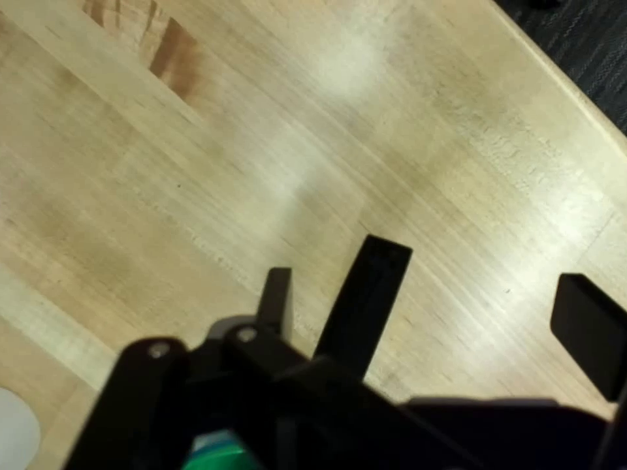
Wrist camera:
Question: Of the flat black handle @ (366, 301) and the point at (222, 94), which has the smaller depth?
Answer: the flat black handle @ (366, 301)

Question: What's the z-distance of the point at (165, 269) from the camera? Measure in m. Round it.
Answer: 0.26 meters

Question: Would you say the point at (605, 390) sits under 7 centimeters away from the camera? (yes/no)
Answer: no

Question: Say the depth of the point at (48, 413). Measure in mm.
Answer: 287 millimeters

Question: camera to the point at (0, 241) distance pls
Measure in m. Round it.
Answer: 0.27 meters

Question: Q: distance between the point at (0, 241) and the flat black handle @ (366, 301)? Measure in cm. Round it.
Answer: 21 centimeters

